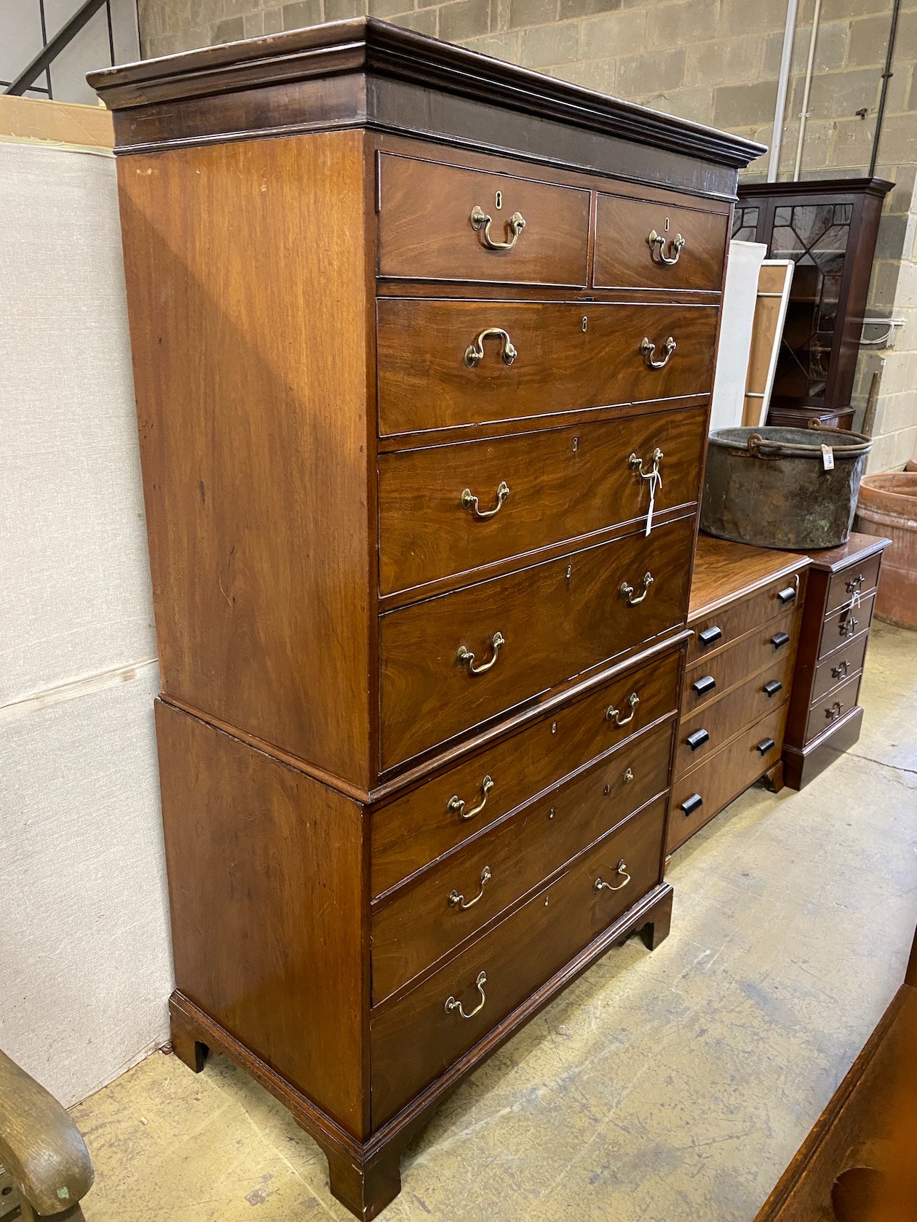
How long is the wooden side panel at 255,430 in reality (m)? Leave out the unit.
1.00

